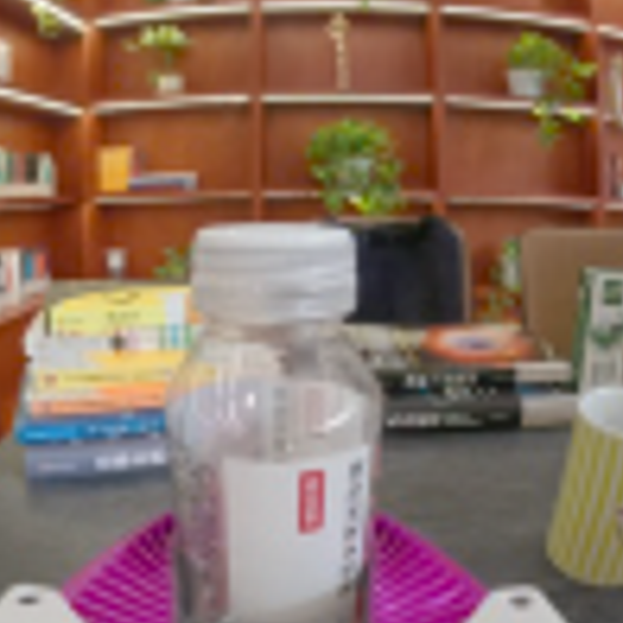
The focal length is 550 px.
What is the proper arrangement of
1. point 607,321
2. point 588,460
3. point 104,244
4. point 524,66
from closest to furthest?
point 588,460, point 607,321, point 524,66, point 104,244

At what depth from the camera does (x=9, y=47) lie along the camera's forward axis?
191.2 centimetres

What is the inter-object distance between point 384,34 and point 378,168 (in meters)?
0.699

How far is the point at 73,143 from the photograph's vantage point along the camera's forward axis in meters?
2.504

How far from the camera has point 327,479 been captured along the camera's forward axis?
0.372 feet

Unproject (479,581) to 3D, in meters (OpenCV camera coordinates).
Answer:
(0.095, 0.149, 0.270)

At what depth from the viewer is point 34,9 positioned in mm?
1909

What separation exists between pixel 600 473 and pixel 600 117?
2.599 meters

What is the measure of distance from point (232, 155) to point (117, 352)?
229.6 centimetres

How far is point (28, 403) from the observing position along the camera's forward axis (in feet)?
1.261

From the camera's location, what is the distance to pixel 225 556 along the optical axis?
0.378 ft

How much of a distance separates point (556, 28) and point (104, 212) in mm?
2452

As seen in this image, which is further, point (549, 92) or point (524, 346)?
point (549, 92)

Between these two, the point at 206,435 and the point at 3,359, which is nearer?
the point at 206,435

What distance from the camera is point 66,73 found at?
245.9cm

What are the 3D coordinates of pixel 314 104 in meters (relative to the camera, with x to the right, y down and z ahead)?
(0.025, -0.966, 2.482)

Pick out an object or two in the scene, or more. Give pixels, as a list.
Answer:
- clear water bottle [276, 524]

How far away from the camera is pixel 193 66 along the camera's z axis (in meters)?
2.463
